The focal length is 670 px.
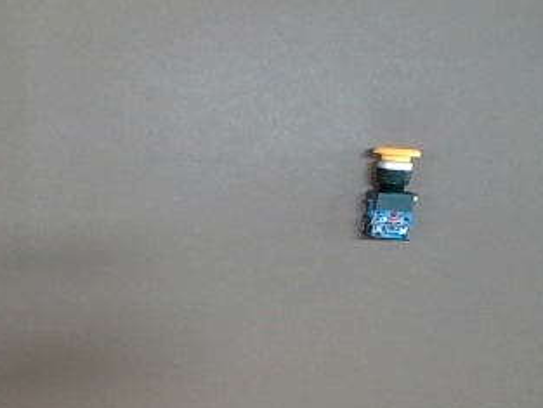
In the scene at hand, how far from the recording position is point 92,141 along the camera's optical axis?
0.566 meters

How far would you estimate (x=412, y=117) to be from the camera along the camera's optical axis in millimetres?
612

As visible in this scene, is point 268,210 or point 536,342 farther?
point 536,342

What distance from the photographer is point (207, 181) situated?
0.584 m

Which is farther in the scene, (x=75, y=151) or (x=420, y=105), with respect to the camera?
(x=420, y=105)

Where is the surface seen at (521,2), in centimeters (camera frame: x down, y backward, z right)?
(-16.7, -62.1, 20.7)

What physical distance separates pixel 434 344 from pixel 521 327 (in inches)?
3.22

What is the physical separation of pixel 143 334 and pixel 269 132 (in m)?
0.208

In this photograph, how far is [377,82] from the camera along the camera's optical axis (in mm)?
604

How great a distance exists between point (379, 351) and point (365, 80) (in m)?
0.240

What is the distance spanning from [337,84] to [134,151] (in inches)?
7.17

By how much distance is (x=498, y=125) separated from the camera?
625mm

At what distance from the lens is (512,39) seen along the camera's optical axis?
62.2 cm

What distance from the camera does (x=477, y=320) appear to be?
634 mm

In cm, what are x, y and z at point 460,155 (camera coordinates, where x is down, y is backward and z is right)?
(-4.0, -62.1, 16.2)

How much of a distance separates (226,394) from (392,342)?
6.26 inches

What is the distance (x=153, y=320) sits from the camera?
58.3 cm

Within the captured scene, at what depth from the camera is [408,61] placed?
0.608 m

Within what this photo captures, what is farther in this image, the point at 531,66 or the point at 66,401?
the point at 531,66

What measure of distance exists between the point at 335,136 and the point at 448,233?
134 mm

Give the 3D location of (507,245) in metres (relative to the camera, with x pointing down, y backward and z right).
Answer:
(0.039, -0.634, 0.209)
